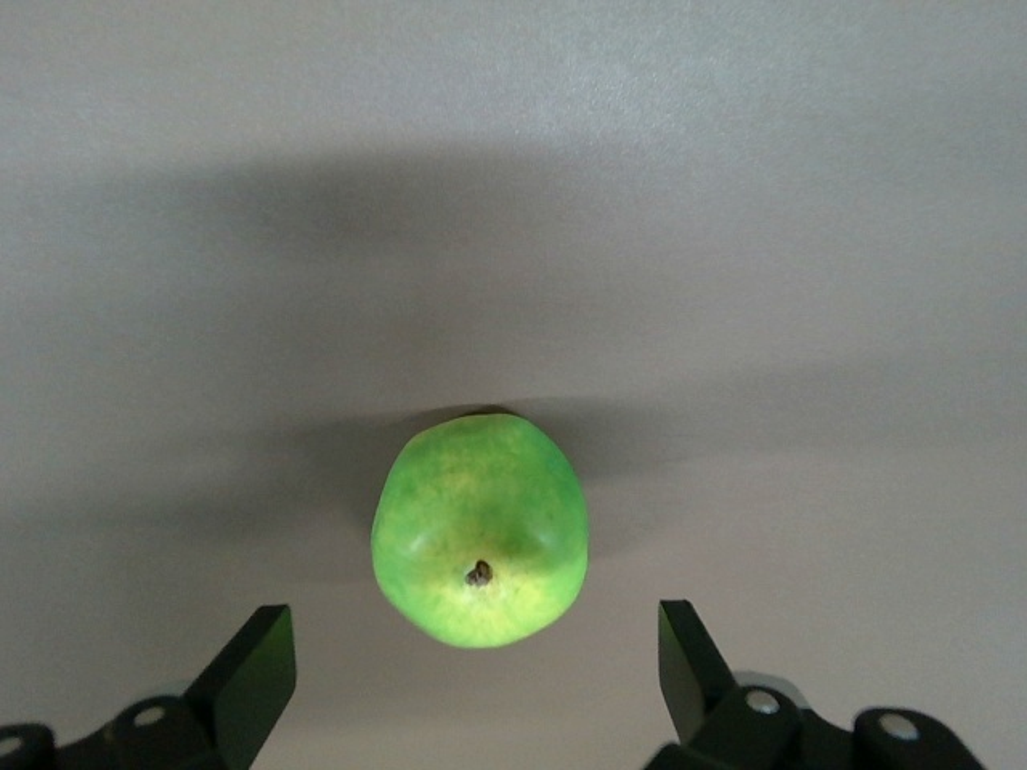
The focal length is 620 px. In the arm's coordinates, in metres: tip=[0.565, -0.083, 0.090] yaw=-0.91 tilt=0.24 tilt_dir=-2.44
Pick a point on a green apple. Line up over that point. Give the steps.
Green apple: at (478, 536)
Spot straight below the gripper: (480, 540)
Offset right in the picture ~ -0.001 m
Offset up in the picture ~ 0.001 m
Picture right, in the arm's axes = (cos(yaw), sin(yaw)) = (cos(-0.91), sin(-0.91)) = (0.614, -0.790)
Picture up, in the arm's axes = (-sin(yaw), cos(yaw)) = (0.790, 0.614)
Move = offset right * picture right + offset up * picture up = -0.001 * (0.614, -0.790) + 0.001 * (0.790, 0.614) = (0.000, 0.001) m
New position = tip + move = (0.565, -0.083) + (0.000, 0.001) = (0.565, -0.082) m
Length of the move = sqrt(0.000**2 + 0.001**2) = 0.001 m
Lined up to begin with (within 0.02 m)? 0.001 < 0.02, so yes
